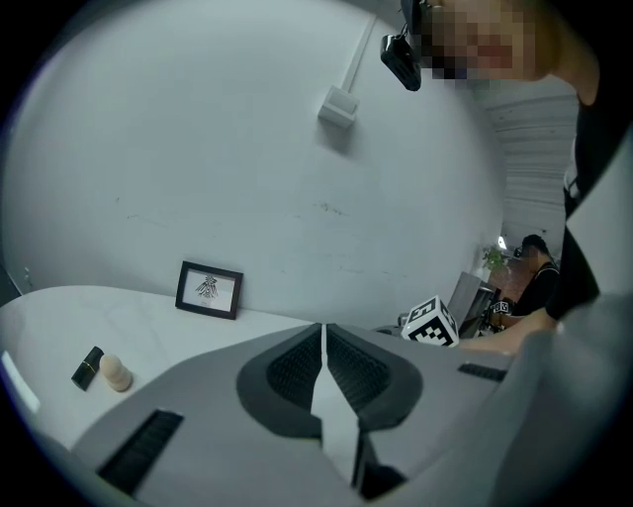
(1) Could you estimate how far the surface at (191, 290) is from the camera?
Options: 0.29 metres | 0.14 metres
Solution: 0.29 metres
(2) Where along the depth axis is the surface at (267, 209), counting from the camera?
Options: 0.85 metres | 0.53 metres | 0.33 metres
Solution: 0.33 metres
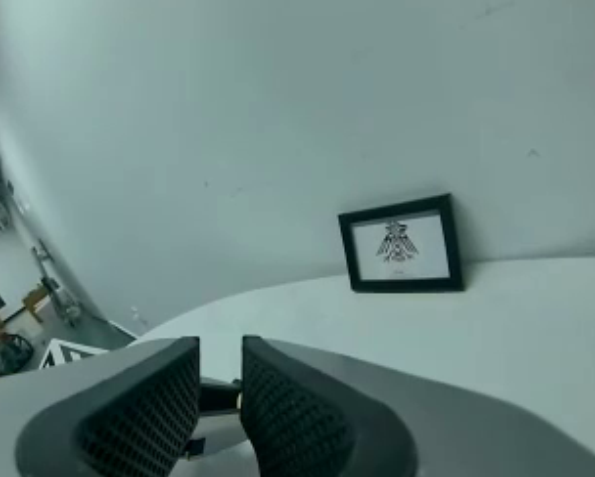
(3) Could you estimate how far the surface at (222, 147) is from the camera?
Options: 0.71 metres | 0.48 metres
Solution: 0.48 metres
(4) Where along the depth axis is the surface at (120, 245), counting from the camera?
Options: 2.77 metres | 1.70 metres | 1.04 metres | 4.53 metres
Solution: 1.04 metres
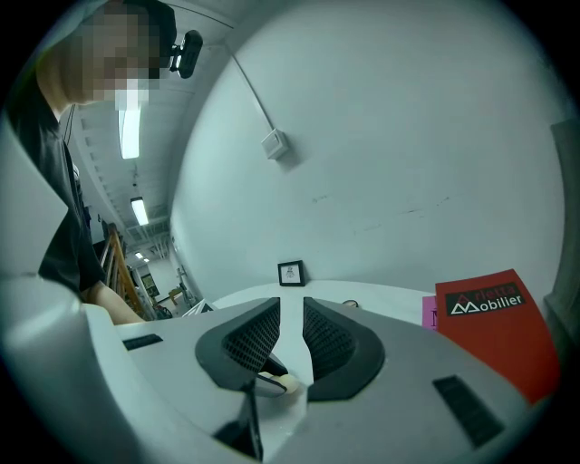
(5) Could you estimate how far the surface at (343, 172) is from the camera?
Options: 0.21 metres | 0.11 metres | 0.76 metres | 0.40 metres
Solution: 0.40 metres
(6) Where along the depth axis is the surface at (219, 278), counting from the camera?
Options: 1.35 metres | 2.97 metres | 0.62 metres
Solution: 1.35 metres
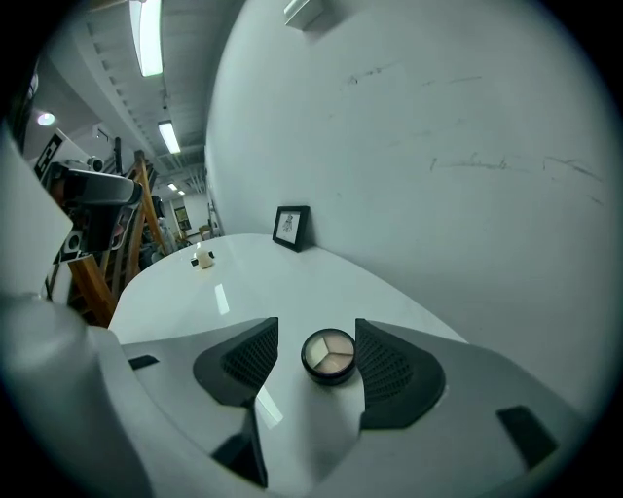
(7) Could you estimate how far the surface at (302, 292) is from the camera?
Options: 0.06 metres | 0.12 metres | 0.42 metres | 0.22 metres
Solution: 0.22 metres
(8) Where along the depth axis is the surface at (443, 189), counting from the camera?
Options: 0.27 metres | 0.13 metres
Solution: 0.13 metres
